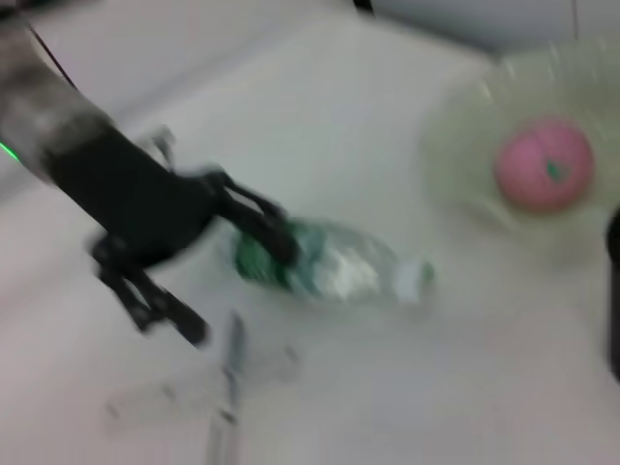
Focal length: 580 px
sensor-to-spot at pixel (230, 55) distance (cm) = 82.2
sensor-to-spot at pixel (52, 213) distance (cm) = 68.6
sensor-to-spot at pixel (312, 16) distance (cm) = 84.8
